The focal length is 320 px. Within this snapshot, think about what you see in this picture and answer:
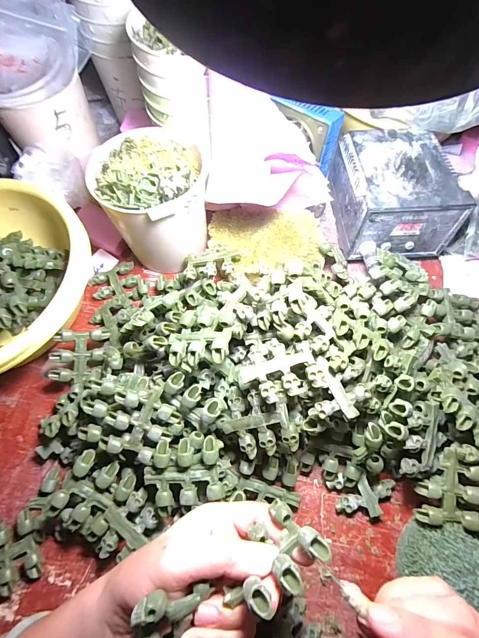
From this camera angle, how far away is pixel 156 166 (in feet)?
1.017

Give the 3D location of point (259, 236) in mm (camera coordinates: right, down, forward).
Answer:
(24, -98, 375)

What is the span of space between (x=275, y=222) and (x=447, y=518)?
1.107 feet

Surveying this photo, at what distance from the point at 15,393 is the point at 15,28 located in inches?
14.26

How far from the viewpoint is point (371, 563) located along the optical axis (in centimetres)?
27.7

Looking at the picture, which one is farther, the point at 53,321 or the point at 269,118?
the point at 269,118

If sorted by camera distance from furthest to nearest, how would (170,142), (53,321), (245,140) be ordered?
(245,140)
(170,142)
(53,321)

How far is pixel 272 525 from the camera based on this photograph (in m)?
0.222

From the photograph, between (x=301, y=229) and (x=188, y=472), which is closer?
(x=188, y=472)

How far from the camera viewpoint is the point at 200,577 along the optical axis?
185mm

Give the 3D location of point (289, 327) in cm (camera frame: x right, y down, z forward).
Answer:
(4.5, 0.7, 28.2)

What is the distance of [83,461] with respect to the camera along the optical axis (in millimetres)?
268

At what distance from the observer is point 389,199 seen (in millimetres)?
328

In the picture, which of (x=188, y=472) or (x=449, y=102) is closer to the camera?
(x=188, y=472)

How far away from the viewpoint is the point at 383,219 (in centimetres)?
33.9

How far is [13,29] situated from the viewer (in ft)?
0.999

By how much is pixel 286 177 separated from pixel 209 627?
0.366 metres

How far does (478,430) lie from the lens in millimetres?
261

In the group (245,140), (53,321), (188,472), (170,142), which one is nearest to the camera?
(188,472)

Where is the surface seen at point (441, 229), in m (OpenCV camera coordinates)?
(0.227, -0.101, 0.355)

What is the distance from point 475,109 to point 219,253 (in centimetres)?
32.8

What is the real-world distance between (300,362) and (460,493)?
0.178 metres

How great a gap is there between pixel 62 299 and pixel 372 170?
35.1 cm
